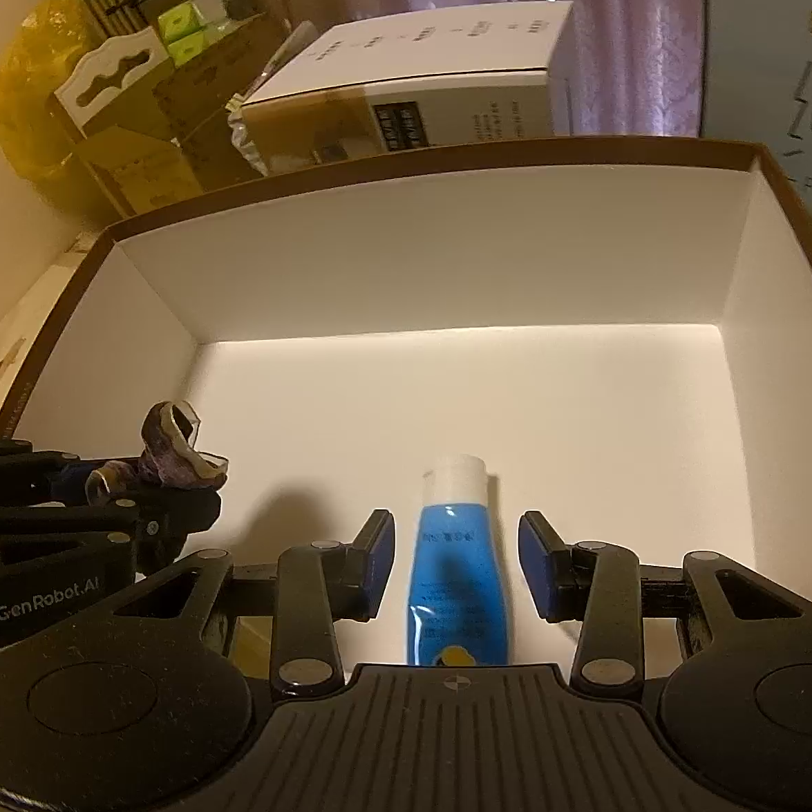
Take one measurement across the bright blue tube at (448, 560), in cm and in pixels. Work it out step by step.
Physical size: about 3.6 cm
Endpoints: (413, 560), (501, 560)
Size in pixels = 501 - 413 = 88 px
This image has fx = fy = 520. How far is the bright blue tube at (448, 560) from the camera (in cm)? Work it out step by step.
Depth = focal length * physical size / size in pixels = 520 * 3.6 / 88 = 21.3 cm
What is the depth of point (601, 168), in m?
0.190
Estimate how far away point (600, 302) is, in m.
0.258
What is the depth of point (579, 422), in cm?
24.8
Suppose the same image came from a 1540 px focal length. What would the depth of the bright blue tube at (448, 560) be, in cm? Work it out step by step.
Depth = focal length * physical size / size in pixels = 1540 * 3.6 / 88 = 63.0 cm
